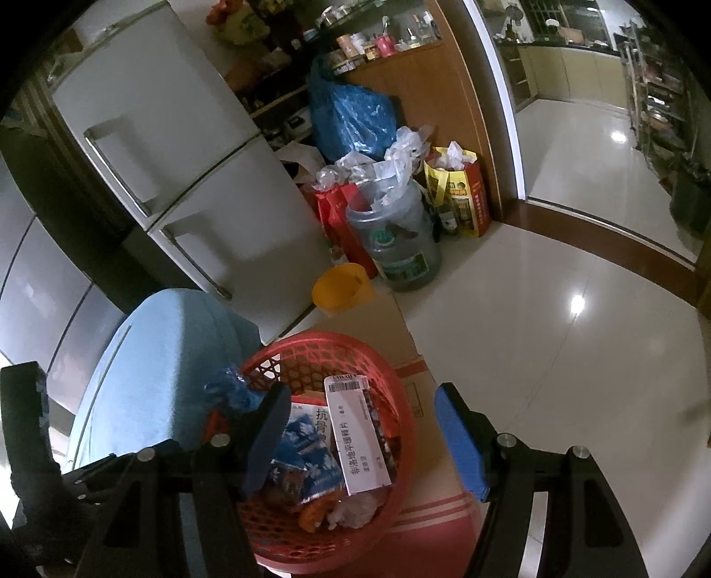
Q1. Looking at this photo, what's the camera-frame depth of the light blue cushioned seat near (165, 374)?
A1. 11.4 in.

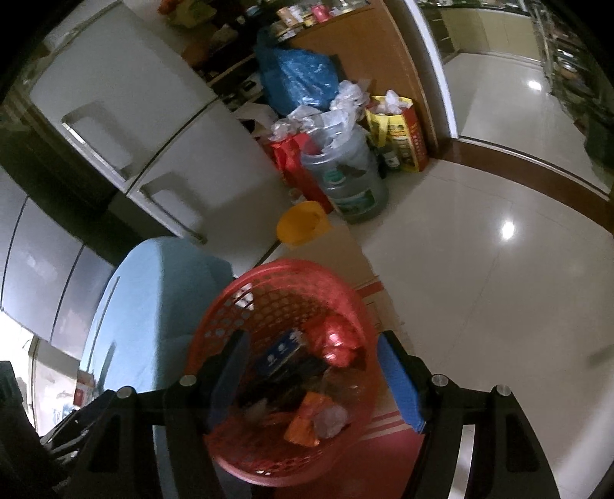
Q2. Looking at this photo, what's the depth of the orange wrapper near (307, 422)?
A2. 8.8 in.

